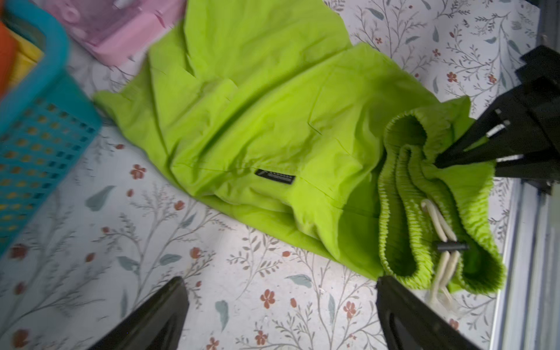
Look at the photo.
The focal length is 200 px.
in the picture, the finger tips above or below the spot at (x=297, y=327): above
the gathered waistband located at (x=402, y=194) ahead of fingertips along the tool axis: 10.8 centimeters
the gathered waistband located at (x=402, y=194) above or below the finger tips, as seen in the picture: above
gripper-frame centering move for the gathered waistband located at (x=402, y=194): 12.6 centimeters to the right and 2.0 centimeters down
